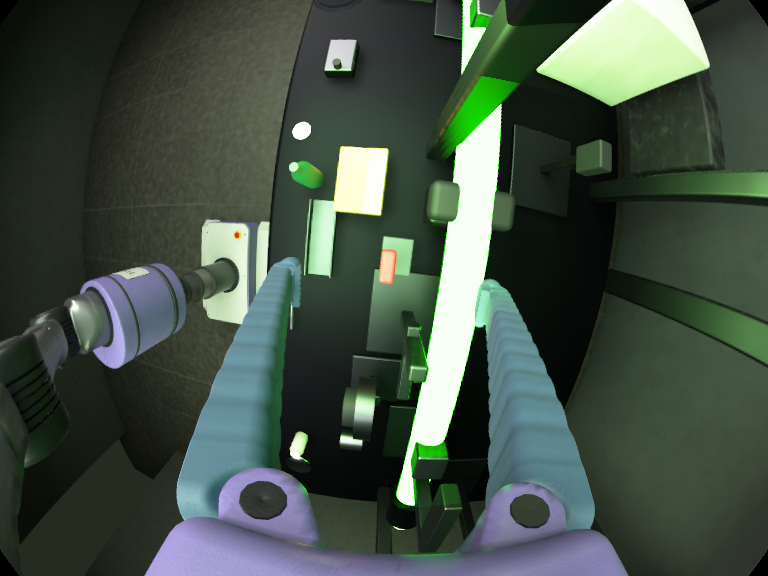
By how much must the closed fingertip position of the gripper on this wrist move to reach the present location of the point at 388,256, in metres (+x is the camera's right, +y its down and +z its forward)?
(0.002, -0.065, 0.262)

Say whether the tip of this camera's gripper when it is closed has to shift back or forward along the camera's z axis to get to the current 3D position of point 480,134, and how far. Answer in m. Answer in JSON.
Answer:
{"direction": "forward", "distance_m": 0.210}

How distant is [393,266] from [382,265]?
0.02 m

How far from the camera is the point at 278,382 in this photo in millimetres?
103

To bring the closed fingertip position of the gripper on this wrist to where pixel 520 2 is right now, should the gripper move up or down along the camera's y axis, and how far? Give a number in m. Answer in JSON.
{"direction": "up", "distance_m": 0.234}

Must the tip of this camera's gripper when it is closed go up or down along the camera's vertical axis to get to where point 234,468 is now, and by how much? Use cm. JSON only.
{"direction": "down", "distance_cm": 4.0}

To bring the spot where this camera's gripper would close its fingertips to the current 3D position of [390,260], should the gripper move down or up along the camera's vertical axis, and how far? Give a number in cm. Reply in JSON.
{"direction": "up", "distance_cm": 5.7}

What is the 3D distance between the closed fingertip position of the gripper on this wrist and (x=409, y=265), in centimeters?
49.3

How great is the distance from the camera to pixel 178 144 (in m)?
1.41

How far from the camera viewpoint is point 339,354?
0.88m

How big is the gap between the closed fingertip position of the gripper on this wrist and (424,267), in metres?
0.52

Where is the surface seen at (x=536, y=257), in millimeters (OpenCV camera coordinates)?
(485, -97, 798)

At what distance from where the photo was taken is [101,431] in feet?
5.48

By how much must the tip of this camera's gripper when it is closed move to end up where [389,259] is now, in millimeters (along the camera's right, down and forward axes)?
(5, -59, 263)

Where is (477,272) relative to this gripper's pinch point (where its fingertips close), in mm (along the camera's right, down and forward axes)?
(196, -35, 281)

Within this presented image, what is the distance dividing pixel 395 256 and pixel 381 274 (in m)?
0.05

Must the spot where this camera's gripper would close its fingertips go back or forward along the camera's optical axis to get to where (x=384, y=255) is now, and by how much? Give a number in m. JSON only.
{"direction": "forward", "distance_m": 0.262}

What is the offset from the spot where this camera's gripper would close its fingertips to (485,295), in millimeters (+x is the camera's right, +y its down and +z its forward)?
(92, 6, -44)

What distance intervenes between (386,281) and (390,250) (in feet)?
0.21

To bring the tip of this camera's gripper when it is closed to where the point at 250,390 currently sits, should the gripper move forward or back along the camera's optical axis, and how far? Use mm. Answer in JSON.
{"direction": "back", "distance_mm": 225}
